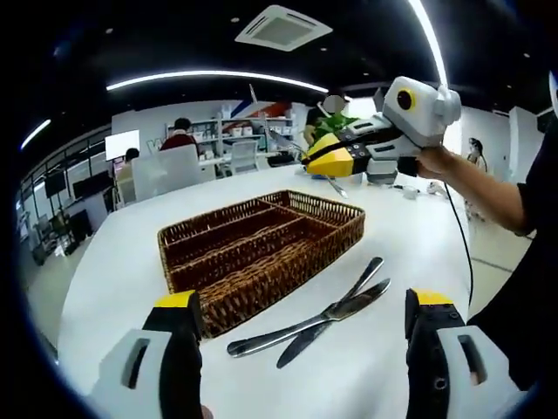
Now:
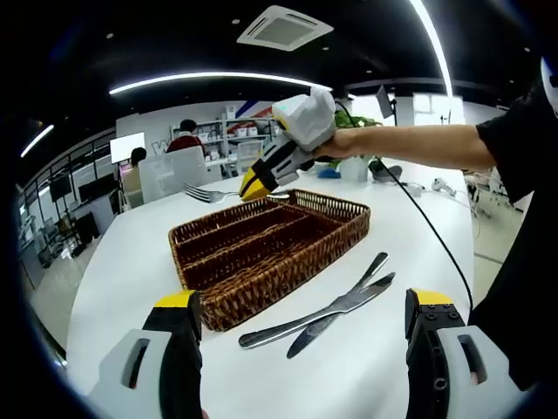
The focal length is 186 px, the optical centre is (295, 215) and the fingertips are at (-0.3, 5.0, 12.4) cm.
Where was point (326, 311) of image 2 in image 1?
[318, 318]
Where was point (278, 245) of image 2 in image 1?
[269, 249]
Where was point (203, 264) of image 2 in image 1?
[192, 267]
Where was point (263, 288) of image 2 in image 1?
[252, 294]
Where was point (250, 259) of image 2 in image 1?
[240, 263]
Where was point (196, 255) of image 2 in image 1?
[185, 257]
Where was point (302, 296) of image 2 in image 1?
[293, 303]
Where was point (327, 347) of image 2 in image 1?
[320, 356]
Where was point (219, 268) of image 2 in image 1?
[207, 272]
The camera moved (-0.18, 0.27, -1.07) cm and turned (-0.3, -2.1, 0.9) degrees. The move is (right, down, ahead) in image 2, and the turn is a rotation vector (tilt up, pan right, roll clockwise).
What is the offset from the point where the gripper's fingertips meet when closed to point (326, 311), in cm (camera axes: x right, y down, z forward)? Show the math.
Same point in image 1: (318, 318)
Lens distortion: too large to triangulate
Depth ≈ 20.2 cm
Right of the camera ≈ 3.7 cm
Down from the camera ≈ 11.7 cm
Offset = (right, down, depth) - fingertips = (3.7, 11.7, 20.2) - (-0.3, 5.0, 12.4) = (4.0, 6.7, 7.8) cm
Is that point where the fingertips would close? no
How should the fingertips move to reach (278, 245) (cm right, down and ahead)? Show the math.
Same point in image 1: (269, 249)
Lens distortion: small
Without the rotation = (269, 249) rotated by (0.3, 2.1, -0.9) degrees = (276, 248)
Shift in y = 248 - 245 = 3 px, too small to triangulate
Depth ≈ 31.5 cm
Right of the camera ≈ -2.9 cm
Down from the camera ≈ 5.3 cm
Offset = (right, down, depth) - fingertips = (-2.9, 5.3, 31.5) - (-0.3, 5.0, 12.4) = (-2.6, 0.3, 19.1) cm
Is that point where the fingertips would close? no
